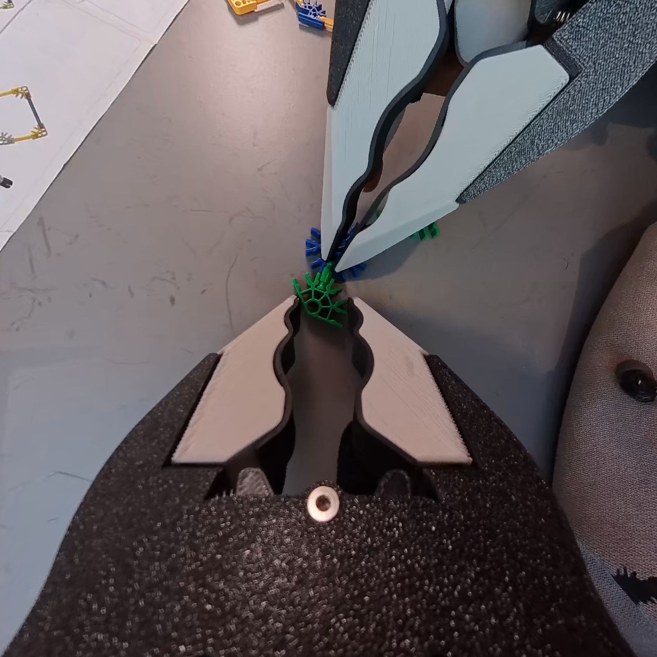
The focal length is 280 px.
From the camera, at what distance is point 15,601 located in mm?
121

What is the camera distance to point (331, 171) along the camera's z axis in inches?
4.54

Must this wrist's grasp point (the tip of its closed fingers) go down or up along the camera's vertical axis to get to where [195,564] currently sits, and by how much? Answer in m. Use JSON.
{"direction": "down", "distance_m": 0.052}

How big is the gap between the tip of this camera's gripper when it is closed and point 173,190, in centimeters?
10.9

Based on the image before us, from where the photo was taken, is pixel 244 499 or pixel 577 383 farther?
pixel 577 383

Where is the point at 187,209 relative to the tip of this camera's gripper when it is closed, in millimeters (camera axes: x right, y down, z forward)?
(-80, -53, 3)

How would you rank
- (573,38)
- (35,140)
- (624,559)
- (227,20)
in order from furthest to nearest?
(227,20), (35,140), (624,559), (573,38)

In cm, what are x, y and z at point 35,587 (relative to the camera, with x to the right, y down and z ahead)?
(-13.0, 11.5, 12.2)

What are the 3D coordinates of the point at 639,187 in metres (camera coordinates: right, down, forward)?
(0.220, -0.100, 0.195)

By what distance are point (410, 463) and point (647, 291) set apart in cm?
18.0

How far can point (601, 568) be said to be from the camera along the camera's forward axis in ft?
0.403

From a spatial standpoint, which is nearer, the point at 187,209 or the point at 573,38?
the point at 573,38

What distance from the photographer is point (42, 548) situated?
12.5 cm

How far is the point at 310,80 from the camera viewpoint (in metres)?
0.177

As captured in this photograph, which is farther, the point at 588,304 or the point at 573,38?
the point at 588,304

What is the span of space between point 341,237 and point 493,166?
65 mm

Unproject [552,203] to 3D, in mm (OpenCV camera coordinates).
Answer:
(150, -84, 185)

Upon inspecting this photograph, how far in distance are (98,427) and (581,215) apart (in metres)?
0.314

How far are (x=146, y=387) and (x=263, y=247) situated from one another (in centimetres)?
9.6

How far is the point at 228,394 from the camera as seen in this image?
0.080 meters

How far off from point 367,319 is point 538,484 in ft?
0.240

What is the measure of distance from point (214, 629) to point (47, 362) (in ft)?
0.521

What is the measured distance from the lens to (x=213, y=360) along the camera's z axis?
93 millimetres

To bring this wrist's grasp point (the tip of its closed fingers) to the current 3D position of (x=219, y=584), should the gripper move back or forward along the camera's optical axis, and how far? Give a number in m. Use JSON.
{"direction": "back", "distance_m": 0.110}

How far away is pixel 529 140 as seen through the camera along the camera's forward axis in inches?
3.46

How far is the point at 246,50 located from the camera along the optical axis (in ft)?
0.574

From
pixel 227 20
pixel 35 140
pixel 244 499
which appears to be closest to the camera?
pixel 244 499
